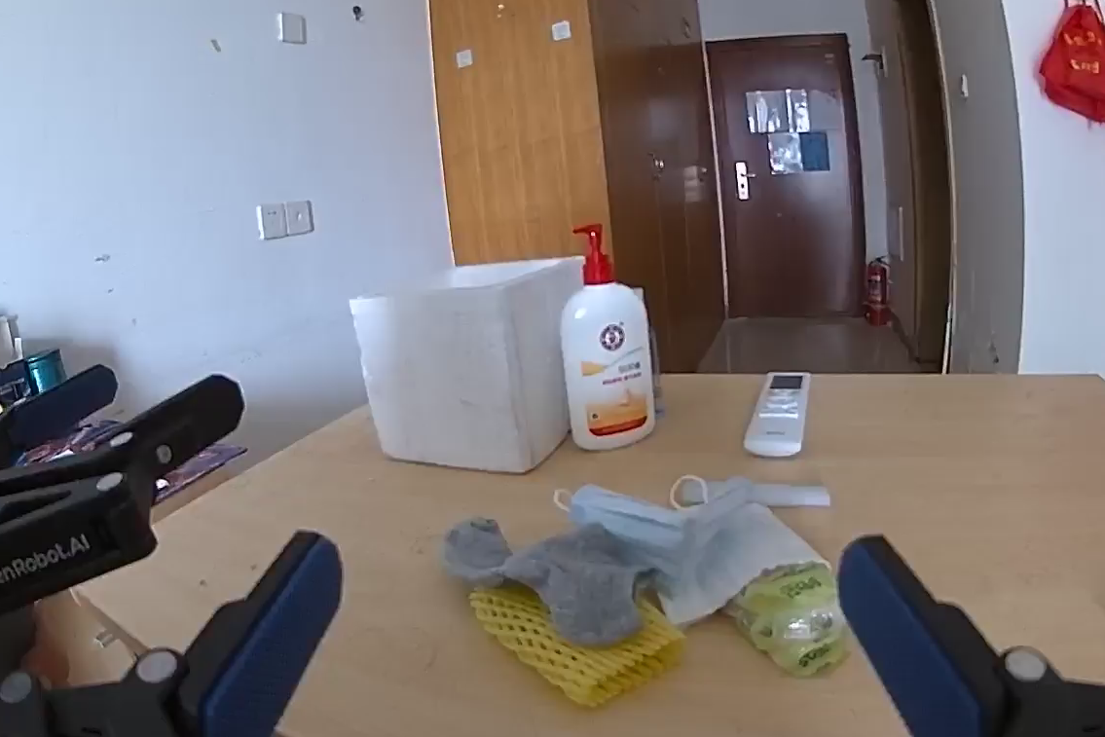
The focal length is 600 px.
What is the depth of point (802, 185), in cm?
385.5
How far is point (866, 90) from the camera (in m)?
3.490
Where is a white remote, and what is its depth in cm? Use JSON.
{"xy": [779, 417], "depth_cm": 51.3}
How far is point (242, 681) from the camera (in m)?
0.066
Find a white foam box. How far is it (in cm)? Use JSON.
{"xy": [460, 355], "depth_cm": 48.7}
